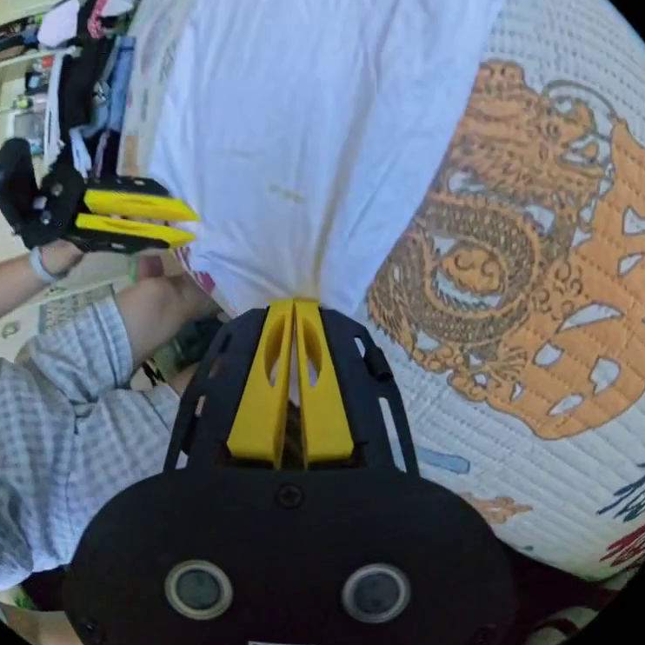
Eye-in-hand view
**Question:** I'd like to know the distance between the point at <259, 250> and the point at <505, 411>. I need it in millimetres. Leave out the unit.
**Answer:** 189

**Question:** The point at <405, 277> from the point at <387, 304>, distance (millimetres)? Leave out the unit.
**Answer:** 18

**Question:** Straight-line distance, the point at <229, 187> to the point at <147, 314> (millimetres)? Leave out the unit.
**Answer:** 336

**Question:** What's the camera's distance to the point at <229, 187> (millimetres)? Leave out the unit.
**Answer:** 169

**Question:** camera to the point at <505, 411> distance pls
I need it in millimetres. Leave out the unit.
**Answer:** 106

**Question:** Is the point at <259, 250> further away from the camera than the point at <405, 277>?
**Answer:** Yes

